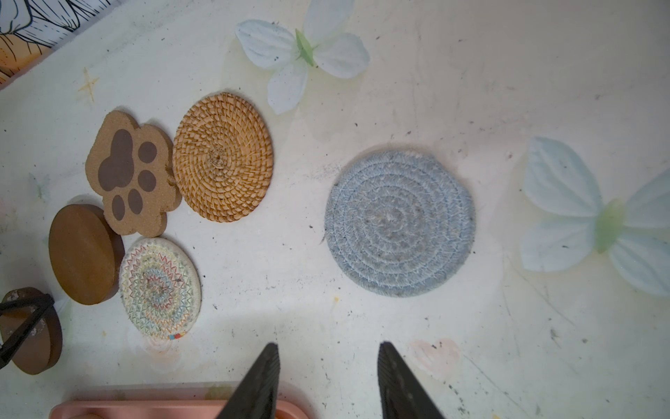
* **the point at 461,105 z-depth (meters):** 0.163
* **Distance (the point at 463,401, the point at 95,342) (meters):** 0.411
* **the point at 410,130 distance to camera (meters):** 0.174
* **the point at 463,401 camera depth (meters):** 0.180
